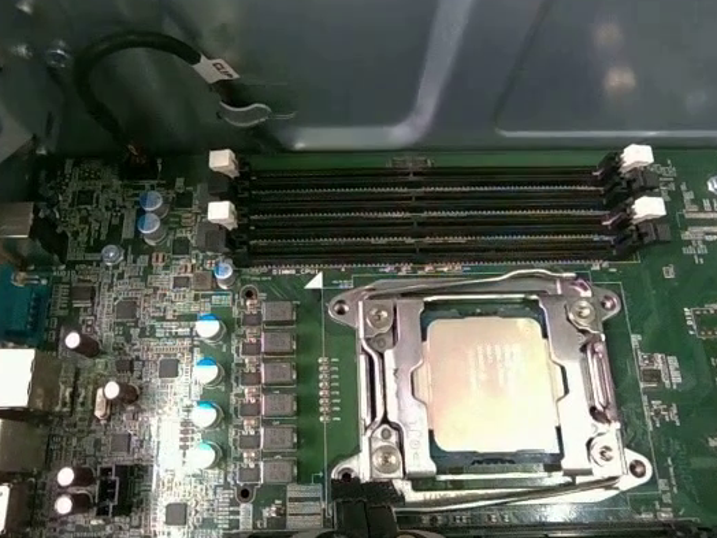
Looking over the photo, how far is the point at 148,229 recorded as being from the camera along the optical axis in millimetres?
186

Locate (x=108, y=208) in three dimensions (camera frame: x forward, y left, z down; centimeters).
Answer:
(19.6, 9.3, -2.2)

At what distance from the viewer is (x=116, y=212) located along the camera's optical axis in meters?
0.196

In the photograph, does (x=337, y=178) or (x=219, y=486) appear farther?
(x=337, y=178)

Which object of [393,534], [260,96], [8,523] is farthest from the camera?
[260,96]

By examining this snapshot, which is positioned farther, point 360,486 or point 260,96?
point 260,96

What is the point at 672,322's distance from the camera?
7.66 inches

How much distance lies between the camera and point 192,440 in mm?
170

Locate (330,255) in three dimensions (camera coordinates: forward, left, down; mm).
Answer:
(192, 10, -5)

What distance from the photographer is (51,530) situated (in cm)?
15.8

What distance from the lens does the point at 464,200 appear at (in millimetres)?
201

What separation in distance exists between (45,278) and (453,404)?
0.482 ft

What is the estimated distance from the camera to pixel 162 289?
18.7cm

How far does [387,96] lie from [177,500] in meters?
0.151

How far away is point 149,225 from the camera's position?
0.187 metres

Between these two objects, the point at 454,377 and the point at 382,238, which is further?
the point at 382,238

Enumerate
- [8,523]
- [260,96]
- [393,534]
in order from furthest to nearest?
[260,96]
[8,523]
[393,534]

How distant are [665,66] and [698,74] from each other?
14mm

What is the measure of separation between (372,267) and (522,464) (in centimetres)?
8.2

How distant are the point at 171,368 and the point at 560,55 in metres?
0.159

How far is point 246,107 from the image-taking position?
0.608 feet

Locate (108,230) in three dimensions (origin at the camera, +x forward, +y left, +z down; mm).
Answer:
(194, 92, -14)

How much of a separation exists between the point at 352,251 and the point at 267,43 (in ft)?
0.238
